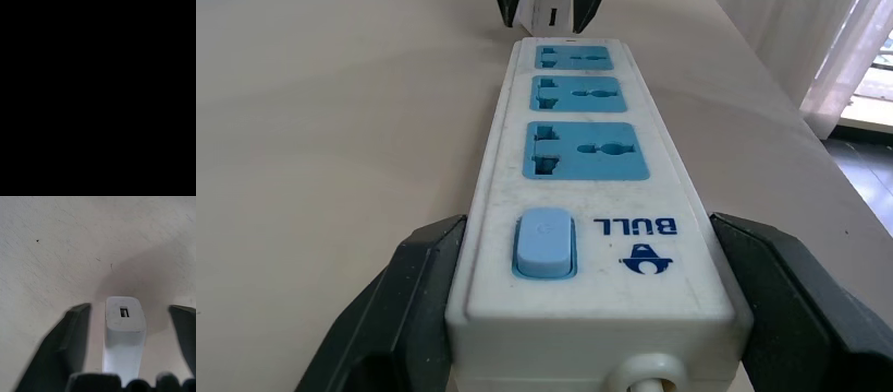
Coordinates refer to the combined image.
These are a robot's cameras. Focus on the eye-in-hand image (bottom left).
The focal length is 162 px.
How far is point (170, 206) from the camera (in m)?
0.091
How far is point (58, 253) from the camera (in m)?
0.104
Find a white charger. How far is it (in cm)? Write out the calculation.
Pixel: (123, 331)
Edges: (104, 340), (144, 342)
Apparent size = √((144 - 104)² + (342 - 340)²) = 40 px
Actual size ≈ 2.2 cm
Distance from the camera = focal length × actual size / apparent size = 162 × 2.2 / 40 = 8.9 cm
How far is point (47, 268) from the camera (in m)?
0.109
